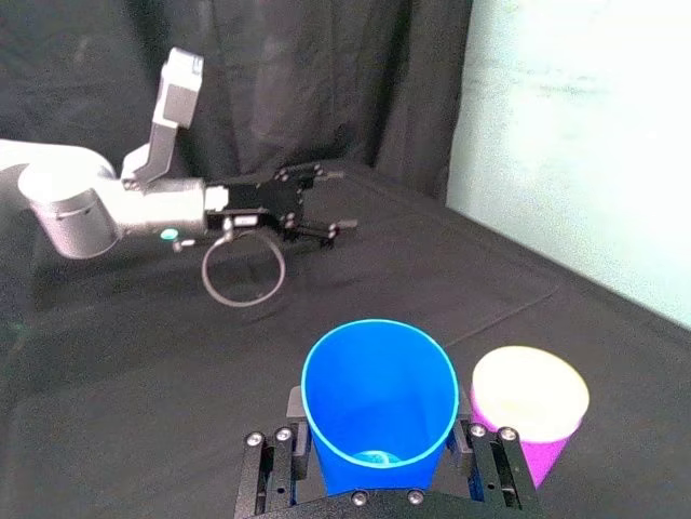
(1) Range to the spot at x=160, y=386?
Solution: 38 cm.
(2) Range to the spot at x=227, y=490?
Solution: 30 cm.
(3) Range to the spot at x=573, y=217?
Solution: 80 cm.
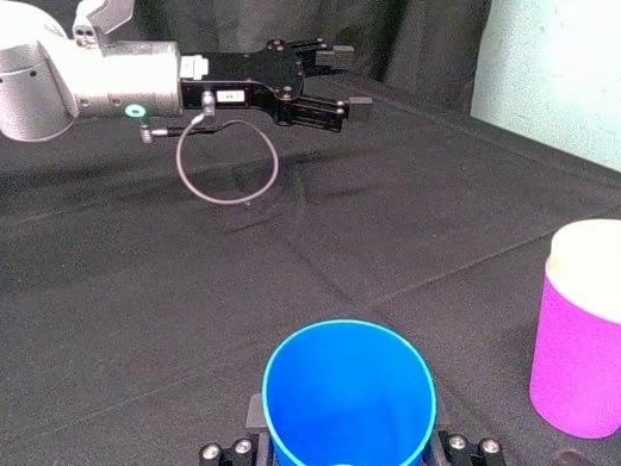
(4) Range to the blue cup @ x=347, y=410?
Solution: 19 cm.
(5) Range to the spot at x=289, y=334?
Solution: 30 cm.
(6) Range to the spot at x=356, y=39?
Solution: 82 cm.
